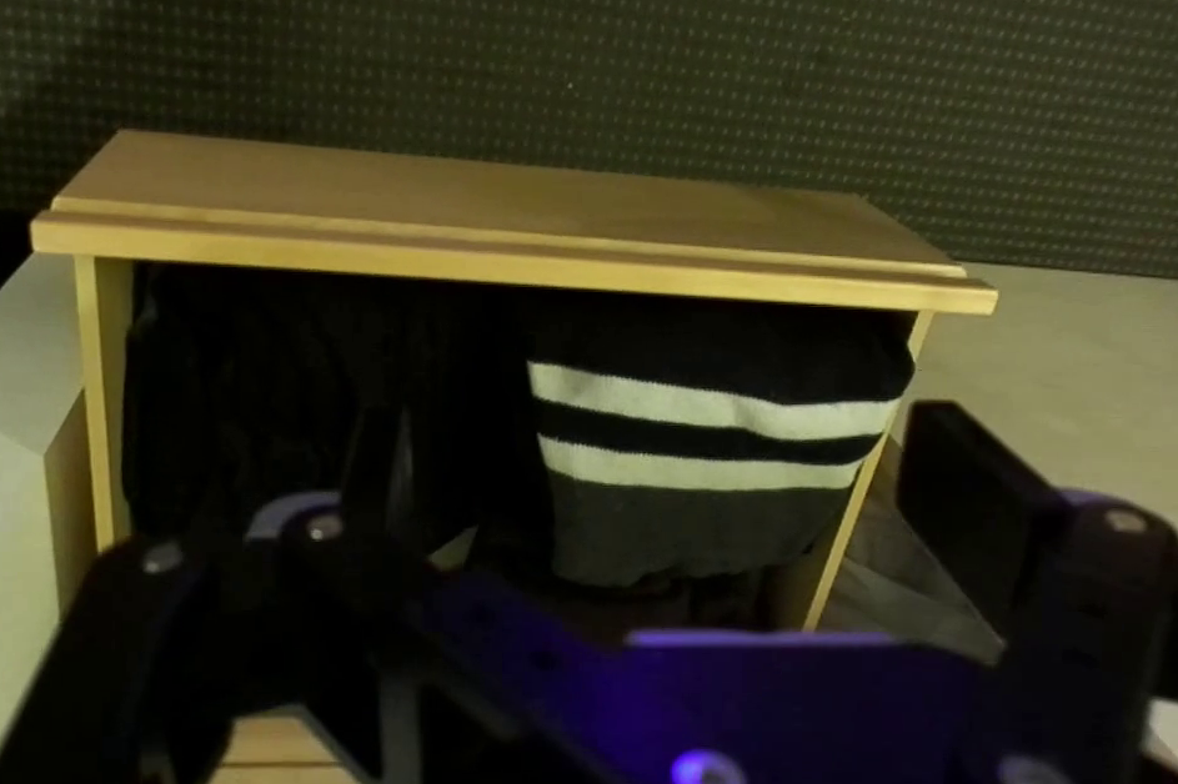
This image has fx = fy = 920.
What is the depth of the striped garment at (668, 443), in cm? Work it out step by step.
Real size ≈ 24.6 cm
Endpoints: (538, 438), (870, 452)
Size in the image = √((870 − 538)² + (452 − 438)²) = 332 px
Distance = focal length × real size ÷ size in the image = 920 × 24.6 ÷ 332 = 68.2 cm
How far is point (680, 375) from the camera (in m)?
0.618
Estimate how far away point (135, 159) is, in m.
0.671
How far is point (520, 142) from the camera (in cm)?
130.4
